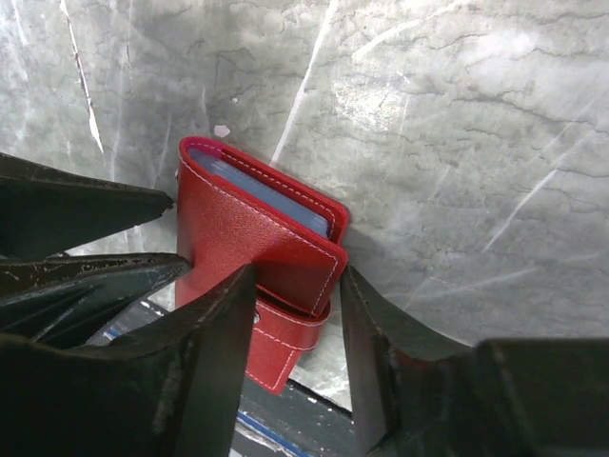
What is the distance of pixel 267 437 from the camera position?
0.821 ft

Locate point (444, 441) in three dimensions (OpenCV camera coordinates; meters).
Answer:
(0.015, 0.024, 0.041)

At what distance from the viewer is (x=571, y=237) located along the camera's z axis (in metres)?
0.103

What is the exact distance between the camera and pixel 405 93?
107 mm

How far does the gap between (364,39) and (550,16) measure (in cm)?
4.5

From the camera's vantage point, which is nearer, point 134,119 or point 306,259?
point 306,259

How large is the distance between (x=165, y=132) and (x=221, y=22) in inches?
2.34

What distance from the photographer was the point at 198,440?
0.250ft

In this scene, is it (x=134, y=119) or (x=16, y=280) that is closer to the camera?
(x=16, y=280)

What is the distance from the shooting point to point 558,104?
9.0 centimetres

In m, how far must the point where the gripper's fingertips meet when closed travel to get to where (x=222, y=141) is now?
0.061

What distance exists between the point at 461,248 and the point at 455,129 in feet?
0.127

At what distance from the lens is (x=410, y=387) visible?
49 millimetres

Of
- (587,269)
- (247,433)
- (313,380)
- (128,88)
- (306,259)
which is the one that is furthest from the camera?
(247,433)

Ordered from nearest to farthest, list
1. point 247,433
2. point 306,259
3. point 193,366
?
1. point 193,366
2. point 306,259
3. point 247,433

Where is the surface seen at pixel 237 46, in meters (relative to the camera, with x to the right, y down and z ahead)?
(-0.025, -0.062, 0.127)

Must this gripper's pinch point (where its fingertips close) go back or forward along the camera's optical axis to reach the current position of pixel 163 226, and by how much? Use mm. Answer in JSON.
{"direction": "forward", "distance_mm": 52}

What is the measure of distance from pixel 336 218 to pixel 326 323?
5.9 cm

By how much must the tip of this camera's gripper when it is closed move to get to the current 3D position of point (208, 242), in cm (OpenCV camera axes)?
(-3.7, -1.2, 0.4)

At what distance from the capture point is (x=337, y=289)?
157 mm

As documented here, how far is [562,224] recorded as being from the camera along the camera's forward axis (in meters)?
0.102

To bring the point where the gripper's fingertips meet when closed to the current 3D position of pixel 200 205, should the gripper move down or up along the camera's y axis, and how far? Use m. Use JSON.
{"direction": "up", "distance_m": 0.027}

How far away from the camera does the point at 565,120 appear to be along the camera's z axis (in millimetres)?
91

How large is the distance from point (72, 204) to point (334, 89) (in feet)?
0.387

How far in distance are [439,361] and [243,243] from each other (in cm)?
10.9

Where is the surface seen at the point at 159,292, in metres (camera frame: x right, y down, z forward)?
(-0.097, 0.042, 0.239)

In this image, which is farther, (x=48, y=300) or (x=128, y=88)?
(x=128, y=88)
